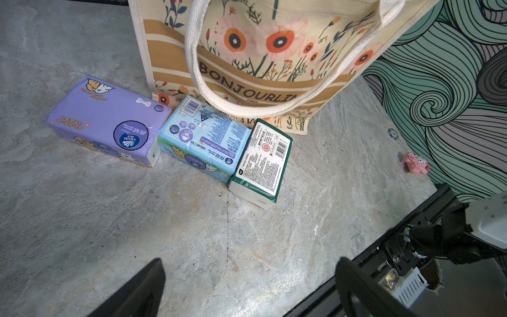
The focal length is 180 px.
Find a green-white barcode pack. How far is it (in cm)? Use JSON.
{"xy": [263, 162], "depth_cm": 32.2}
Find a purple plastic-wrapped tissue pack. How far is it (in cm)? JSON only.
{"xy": [107, 123], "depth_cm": 26.8}
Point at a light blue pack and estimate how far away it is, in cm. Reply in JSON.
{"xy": [202, 140], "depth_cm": 30.4}
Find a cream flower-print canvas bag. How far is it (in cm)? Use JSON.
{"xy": [274, 55], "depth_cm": 22.9}
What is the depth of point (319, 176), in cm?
42.7
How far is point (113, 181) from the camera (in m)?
0.294
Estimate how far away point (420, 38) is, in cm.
56.7
